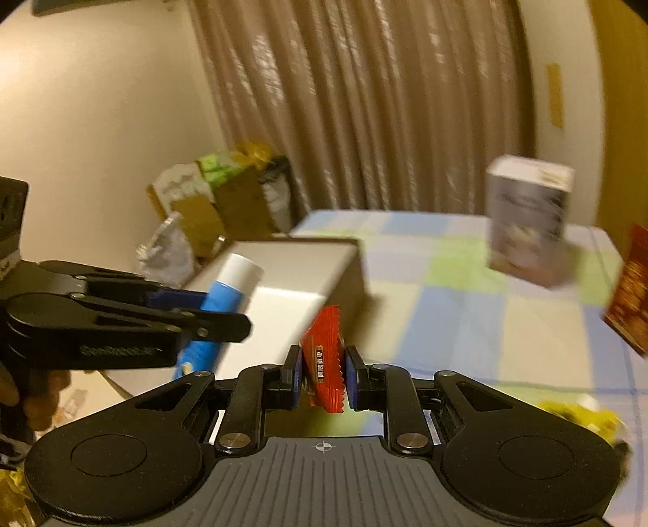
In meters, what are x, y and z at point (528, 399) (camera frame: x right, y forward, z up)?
(0.247, 0.272, -0.143)

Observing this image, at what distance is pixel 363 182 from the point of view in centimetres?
149.2

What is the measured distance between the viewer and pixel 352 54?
1105mm

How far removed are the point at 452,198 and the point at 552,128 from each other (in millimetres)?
704

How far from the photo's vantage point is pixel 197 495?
0.039 meters

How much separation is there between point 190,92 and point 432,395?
201.1 centimetres

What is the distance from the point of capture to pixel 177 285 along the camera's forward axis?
40.63 inches

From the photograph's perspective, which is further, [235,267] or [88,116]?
[88,116]

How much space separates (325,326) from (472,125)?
56.24 inches

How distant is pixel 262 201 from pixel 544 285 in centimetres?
122.1

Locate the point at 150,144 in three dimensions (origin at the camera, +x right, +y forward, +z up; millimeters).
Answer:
(-936, 1327, 734)

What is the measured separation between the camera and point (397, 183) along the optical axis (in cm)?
145.4

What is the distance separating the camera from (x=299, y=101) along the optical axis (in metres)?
1.387

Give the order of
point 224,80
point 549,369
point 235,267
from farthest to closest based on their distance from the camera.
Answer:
point 224,80 > point 549,369 > point 235,267

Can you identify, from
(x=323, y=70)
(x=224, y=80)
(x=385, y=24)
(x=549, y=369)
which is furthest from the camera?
(x=224, y=80)

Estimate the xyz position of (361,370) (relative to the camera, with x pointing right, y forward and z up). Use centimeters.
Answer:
(1.3, 9.5, -3.0)

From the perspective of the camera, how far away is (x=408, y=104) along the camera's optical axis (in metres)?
1.190

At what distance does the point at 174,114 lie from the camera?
4.625 feet

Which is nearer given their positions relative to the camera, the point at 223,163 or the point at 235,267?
the point at 235,267

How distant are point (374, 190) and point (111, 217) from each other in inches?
53.76

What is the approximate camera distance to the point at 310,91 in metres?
1.296

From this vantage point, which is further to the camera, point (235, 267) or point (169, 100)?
point (169, 100)

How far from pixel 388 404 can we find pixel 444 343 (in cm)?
34.8
